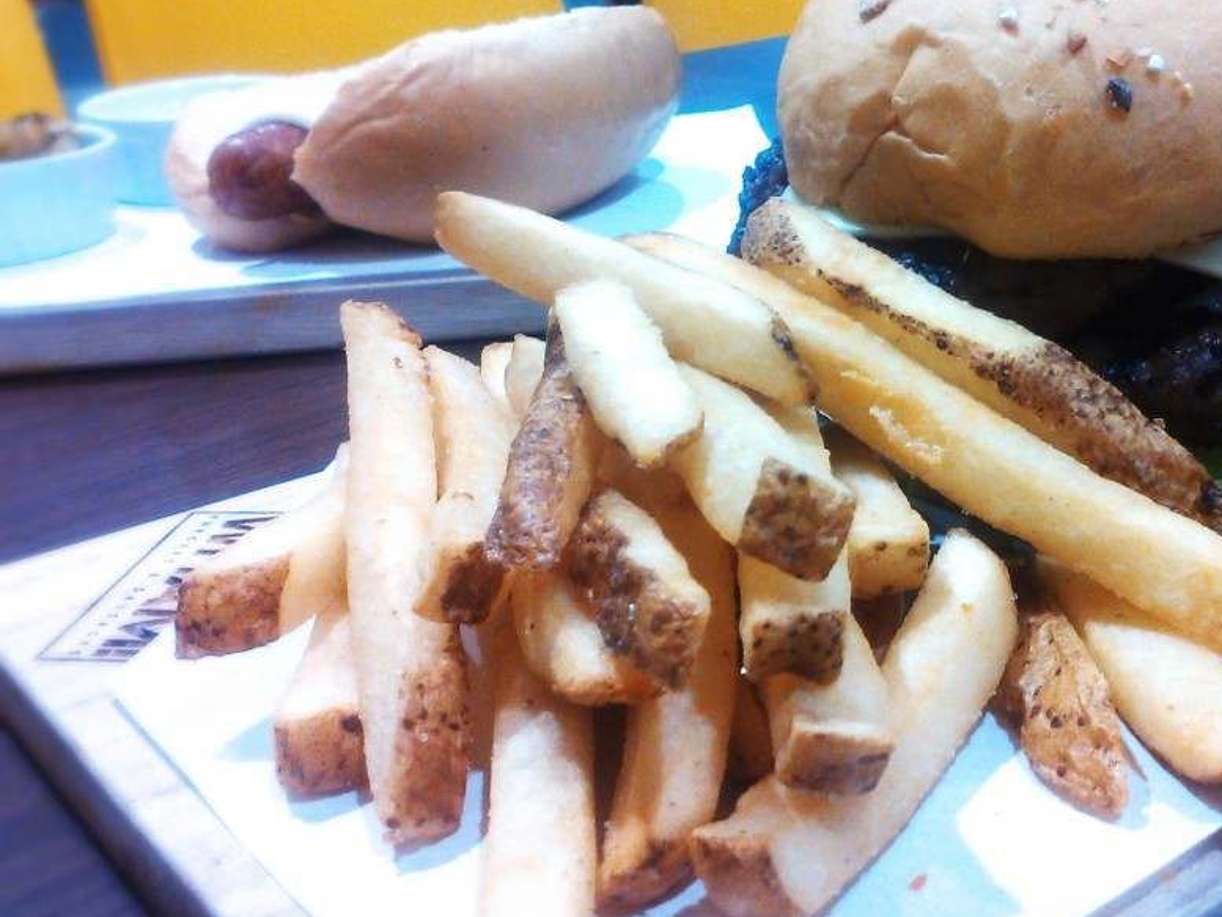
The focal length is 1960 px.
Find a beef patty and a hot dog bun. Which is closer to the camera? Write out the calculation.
Beef patty: pixel (1191, 313), depth ≈ 33.9 cm
Hot dog bun: pixel (430, 131), depth ≈ 46.9 cm
Comparison: 33.9 < 46.9
Closer: beef patty
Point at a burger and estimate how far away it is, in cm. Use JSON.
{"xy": [1120, 128], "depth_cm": 32.4}
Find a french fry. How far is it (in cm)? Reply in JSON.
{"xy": [1038, 488], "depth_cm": 28.1}
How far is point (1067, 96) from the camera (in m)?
0.325
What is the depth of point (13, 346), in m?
0.439
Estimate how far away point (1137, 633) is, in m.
0.284
